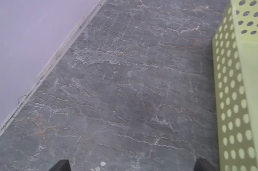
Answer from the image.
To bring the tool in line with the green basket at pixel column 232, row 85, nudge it right.
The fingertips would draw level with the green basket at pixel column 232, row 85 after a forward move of 9.3 cm.
